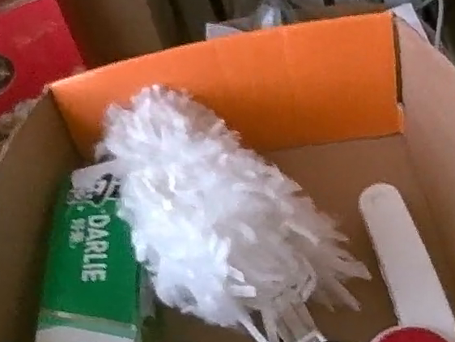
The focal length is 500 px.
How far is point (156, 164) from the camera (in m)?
0.26
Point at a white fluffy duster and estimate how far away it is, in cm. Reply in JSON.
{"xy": [229, 240], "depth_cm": 19.6}
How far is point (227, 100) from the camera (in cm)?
31.7
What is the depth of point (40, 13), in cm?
58.4
